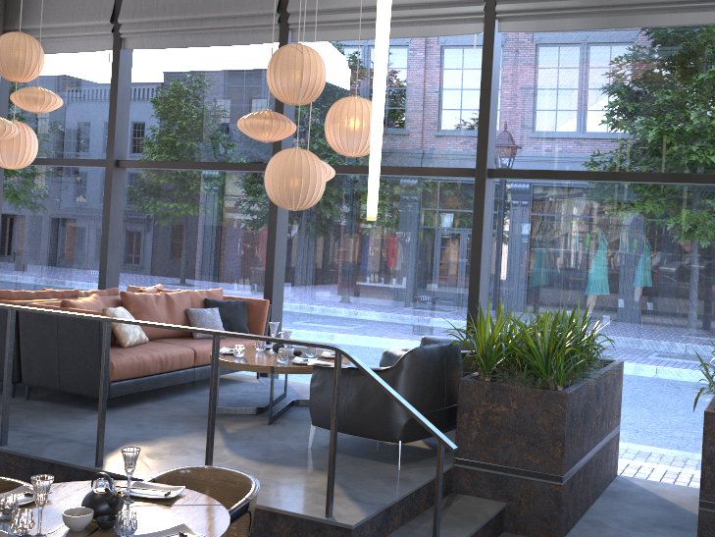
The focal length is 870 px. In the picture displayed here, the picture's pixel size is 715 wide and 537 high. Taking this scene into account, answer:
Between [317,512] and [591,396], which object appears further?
[591,396]

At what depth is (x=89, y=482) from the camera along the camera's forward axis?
408cm

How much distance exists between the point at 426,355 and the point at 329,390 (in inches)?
26.0

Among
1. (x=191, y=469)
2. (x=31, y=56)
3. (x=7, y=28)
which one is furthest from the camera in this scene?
(x=7, y=28)

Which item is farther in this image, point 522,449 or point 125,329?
point 125,329

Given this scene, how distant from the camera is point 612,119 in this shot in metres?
7.02

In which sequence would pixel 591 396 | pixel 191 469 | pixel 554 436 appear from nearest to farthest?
pixel 191 469
pixel 554 436
pixel 591 396

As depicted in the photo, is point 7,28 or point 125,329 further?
point 7,28

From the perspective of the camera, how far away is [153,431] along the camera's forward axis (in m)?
6.01

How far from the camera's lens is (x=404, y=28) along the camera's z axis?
303 inches

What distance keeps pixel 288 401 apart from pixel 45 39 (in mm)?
5188

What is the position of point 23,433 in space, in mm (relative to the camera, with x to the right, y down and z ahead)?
(-2157, 1061, 5791)

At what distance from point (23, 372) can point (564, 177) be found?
4.51m

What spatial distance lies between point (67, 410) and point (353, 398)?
92.7 inches

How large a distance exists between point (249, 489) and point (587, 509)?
2.70 m

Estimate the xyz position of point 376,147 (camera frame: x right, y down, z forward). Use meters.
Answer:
(0.07, -0.42, 3.04)

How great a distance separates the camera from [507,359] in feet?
19.1

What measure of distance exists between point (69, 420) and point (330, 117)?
2.91 m

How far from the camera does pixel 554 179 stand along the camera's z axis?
7098 millimetres

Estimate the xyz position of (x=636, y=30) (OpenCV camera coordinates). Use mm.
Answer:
(2274, -1936, 6922)

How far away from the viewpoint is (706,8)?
651cm

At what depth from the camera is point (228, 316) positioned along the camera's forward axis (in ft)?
26.5

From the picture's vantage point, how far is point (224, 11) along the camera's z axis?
8.50m
